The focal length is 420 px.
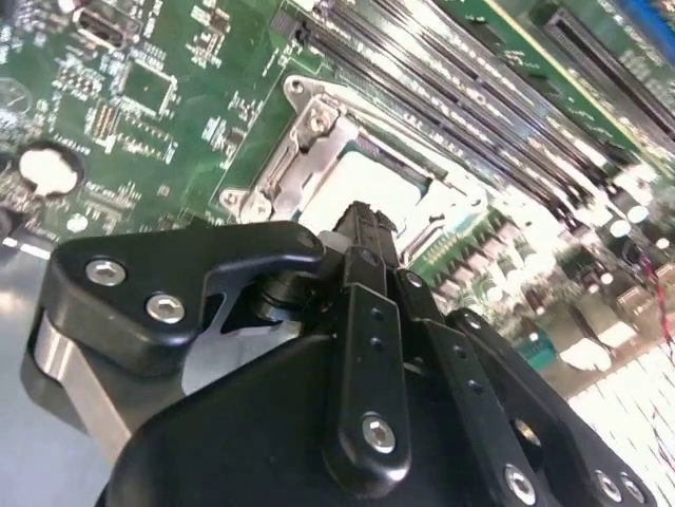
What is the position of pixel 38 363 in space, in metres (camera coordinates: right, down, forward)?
(-0.053, 0.020, 0.074)

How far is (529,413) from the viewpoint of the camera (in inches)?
3.67

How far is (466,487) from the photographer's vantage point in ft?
0.214

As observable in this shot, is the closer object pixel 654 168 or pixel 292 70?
pixel 292 70

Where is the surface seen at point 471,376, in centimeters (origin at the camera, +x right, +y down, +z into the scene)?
(2.8, 2.5, 8.5)

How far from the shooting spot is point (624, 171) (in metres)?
0.172

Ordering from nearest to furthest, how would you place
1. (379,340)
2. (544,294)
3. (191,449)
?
1. (191,449)
2. (379,340)
3. (544,294)

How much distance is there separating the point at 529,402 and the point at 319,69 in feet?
0.409

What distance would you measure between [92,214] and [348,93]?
0.122 metres

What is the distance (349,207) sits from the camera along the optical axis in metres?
0.154

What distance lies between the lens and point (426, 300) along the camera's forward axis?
0.383 feet

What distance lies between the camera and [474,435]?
0.227 feet

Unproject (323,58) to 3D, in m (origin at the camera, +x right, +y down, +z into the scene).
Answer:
(-0.004, -0.068, 0.148)

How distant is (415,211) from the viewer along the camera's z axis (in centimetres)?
18.4

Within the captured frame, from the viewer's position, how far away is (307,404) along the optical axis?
7.0 centimetres

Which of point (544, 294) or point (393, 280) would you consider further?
point (544, 294)

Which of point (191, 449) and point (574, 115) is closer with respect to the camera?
point (191, 449)

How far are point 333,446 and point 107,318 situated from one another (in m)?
0.039

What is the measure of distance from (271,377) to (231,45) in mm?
120

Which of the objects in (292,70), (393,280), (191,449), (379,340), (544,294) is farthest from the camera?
(544,294)

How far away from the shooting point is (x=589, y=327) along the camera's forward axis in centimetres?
22.0

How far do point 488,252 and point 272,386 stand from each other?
0.533 feet

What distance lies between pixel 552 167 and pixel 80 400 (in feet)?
0.600
